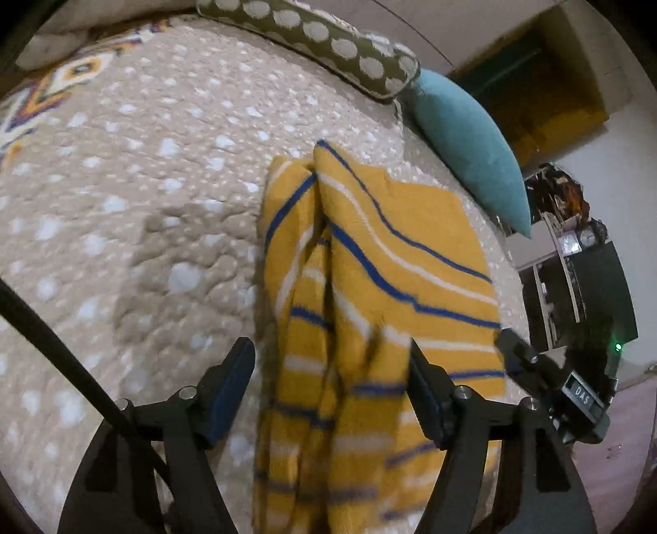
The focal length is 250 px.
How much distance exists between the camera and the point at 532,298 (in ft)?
4.436

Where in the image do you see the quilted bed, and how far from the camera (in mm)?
(143, 205), 118 mm

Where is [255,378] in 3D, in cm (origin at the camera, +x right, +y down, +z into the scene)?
(-4.0, 5.6, 12.8)

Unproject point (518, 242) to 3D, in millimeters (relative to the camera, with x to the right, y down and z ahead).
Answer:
(1412, -254, 1466)

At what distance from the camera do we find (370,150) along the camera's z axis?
296 mm

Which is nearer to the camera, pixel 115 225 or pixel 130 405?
pixel 130 405

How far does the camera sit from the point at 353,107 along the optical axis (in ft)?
1.065

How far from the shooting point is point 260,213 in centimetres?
16.7

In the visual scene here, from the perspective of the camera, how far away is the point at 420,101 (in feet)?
1.165

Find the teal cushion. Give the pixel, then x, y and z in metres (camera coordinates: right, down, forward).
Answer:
(468, 143), at (0.263, -0.246, 0.370)

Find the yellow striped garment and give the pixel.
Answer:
(390, 287)

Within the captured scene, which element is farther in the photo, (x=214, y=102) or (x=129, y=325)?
(x=214, y=102)

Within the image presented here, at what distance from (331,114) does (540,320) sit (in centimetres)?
181.4

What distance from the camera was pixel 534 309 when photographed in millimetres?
1321

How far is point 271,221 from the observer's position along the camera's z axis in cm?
14.7

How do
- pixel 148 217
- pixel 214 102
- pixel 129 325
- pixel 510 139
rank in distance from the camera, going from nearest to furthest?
pixel 129 325 < pixel 148 217 < pixel 214 102 < pixel 510 139

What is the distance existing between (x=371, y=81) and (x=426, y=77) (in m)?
0.134

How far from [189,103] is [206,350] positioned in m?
0.205

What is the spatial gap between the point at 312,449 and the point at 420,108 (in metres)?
0.510

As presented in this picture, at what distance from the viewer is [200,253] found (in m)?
0.133
